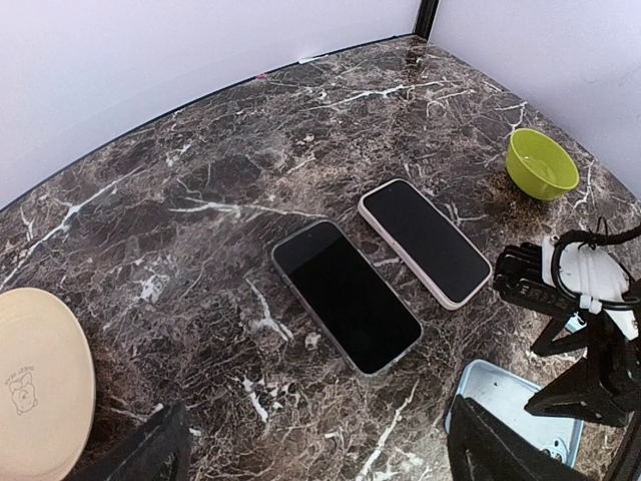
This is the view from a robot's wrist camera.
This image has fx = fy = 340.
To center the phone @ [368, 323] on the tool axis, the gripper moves 4.4 cm to the right and 9.3 cm down.
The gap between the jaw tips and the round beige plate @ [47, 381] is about 29.4 cm.
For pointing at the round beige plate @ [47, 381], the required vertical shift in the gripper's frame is down.
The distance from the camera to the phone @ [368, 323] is 28.7 cm.
